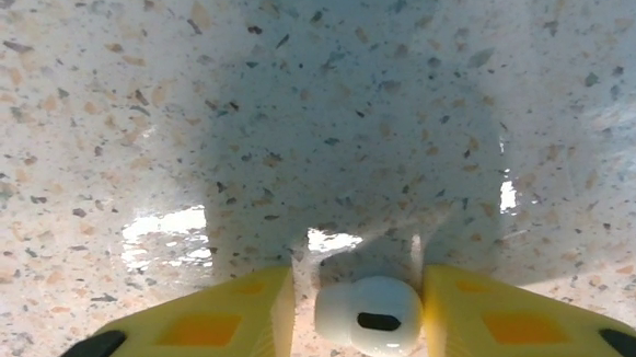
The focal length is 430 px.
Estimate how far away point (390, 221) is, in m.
0.087
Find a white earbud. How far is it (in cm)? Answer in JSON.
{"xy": [370, 313], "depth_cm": 8.1}
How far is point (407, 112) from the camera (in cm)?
7.8
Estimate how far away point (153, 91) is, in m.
0.075
